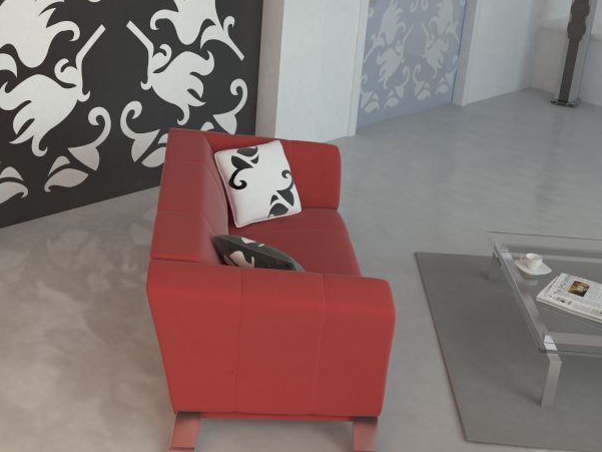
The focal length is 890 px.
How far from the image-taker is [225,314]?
3.24 meters

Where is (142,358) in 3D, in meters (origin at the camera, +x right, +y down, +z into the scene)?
(-0.71, 0.59, 3.99)

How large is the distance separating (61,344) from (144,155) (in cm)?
188

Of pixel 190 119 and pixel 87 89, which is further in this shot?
pixel 190 119

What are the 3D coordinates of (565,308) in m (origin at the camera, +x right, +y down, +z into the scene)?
(1.19, 0.37, 4.11)

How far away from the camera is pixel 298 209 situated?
460 centimetres

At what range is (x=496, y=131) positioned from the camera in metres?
7.42

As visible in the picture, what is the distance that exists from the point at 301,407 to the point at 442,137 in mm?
4104

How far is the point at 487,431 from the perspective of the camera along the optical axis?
3.71 m

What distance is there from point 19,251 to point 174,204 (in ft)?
4.92

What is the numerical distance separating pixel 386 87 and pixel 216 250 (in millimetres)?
4039

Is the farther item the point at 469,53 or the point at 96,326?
the point at 469,53

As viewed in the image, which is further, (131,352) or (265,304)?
(131,352)

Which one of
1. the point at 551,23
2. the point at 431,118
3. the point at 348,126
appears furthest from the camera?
the point at 551,23

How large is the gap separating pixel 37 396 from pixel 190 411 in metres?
0.70

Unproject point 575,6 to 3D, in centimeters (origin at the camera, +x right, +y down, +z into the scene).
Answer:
(243, -195, 791)

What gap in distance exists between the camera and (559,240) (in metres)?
4.81

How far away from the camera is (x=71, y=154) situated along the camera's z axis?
522 cm

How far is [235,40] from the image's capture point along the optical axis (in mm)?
5836

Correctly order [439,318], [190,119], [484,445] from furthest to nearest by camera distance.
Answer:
1. [190,119]
2. [439,318]
3. [484,445]

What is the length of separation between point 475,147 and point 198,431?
420 cm

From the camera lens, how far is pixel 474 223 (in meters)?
5.65

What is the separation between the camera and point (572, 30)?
7997 mm
